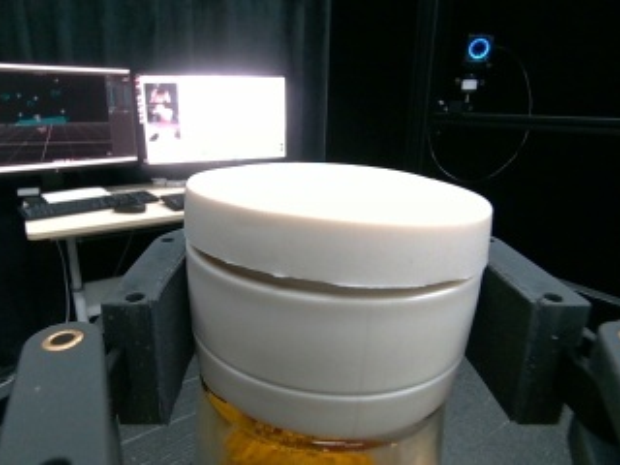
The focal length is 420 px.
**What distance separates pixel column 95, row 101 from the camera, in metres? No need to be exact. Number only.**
1.4

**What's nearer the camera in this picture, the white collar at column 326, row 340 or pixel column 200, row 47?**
white collar at column 326, row 340

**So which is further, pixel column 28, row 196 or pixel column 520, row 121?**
pixel column 28, row 196

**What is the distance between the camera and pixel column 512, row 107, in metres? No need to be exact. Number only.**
1.2

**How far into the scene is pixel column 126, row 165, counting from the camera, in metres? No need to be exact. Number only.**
1.6

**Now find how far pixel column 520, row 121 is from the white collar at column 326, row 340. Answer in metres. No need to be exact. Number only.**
1.2

